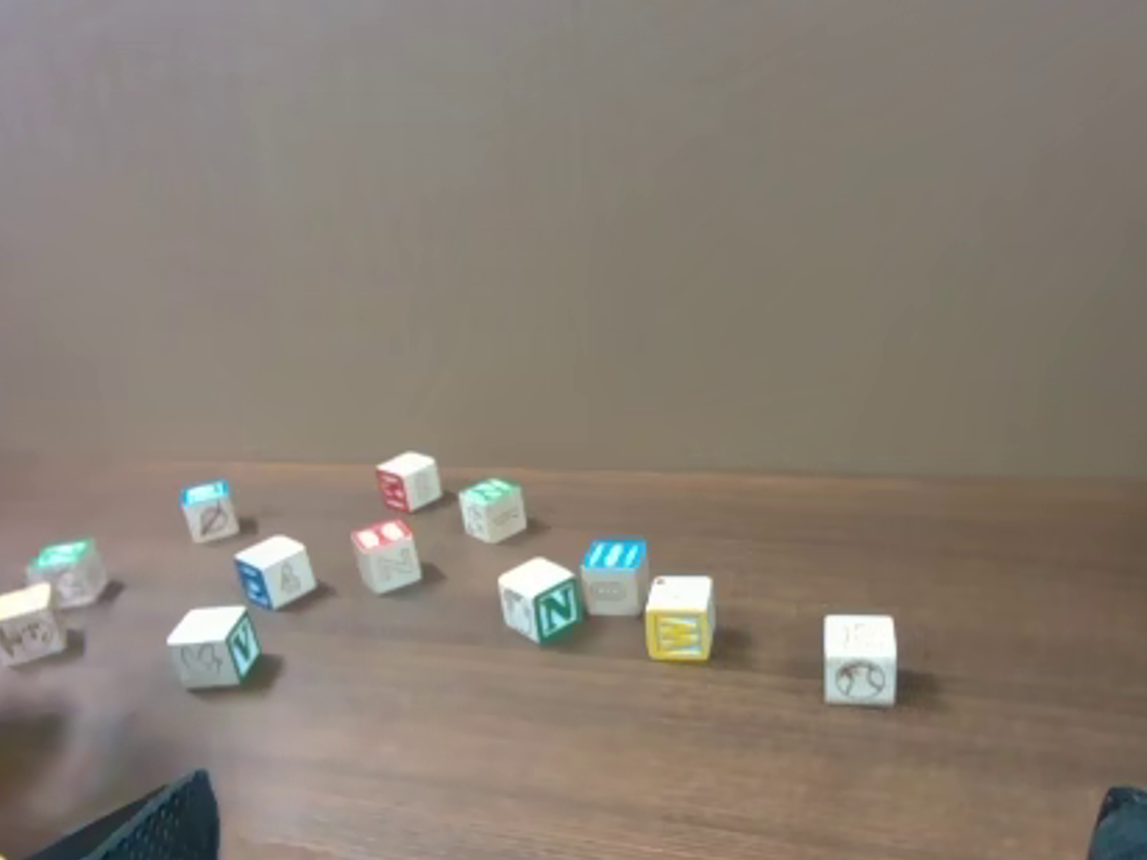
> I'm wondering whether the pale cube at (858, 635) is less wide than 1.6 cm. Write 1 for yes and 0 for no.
0
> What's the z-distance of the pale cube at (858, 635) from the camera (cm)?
39.8
